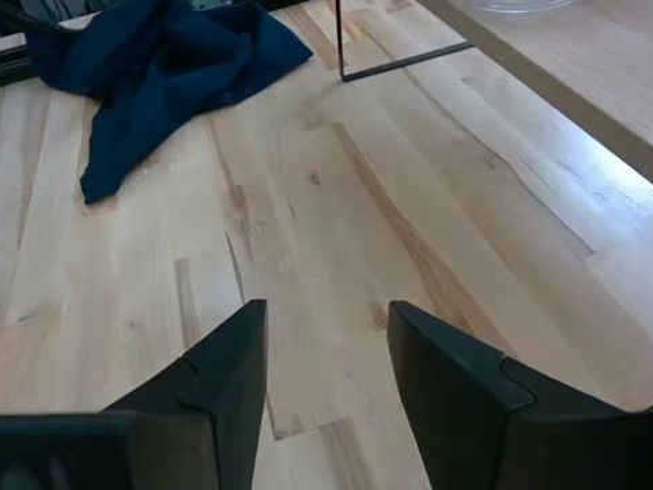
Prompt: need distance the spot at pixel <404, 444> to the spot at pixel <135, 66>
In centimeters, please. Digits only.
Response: 47.8

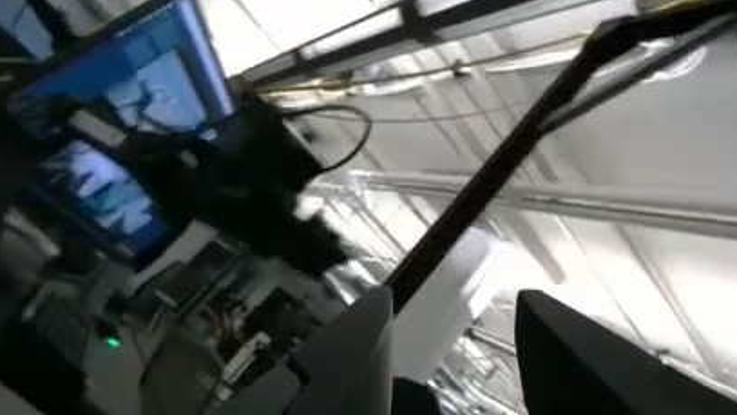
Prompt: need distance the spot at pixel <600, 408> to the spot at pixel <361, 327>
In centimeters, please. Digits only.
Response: 3.5

